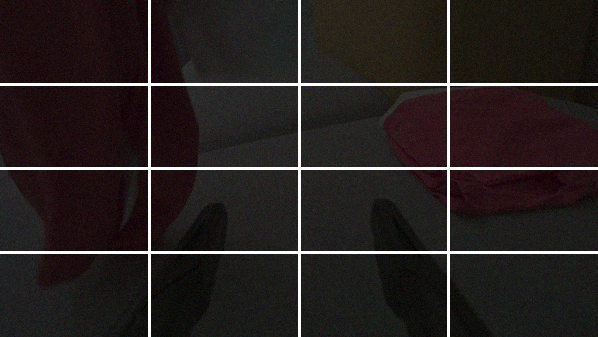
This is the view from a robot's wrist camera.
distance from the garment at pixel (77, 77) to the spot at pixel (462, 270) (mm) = 251
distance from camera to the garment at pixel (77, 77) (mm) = 180
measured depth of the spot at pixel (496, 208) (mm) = 270
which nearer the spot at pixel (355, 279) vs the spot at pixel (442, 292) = spot at pixel (442, 292)
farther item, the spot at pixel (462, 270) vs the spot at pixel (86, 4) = spot at pixel (462, 270)
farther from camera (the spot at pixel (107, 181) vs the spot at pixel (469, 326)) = spot at pixel (107, 181)
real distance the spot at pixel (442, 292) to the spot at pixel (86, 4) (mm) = 187
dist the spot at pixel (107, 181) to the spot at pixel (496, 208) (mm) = 270
